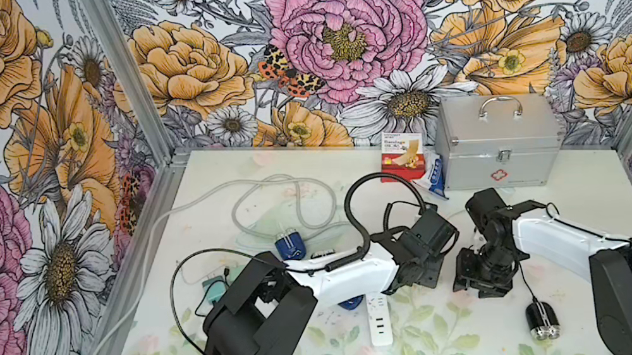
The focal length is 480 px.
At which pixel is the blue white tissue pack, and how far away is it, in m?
(433, 180), 1.121 m
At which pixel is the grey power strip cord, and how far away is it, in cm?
(208, 196), 114.3 cm
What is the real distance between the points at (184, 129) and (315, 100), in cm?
35.5
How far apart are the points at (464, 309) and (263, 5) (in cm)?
73.4
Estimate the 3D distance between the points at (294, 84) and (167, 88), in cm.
30.6
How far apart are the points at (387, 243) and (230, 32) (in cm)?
62.1
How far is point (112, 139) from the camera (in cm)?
103.6
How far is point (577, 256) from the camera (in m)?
0.60
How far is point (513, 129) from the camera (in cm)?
107.8
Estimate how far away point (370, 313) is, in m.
0.92
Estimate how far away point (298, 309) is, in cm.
51.0
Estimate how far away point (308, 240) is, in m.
1.07
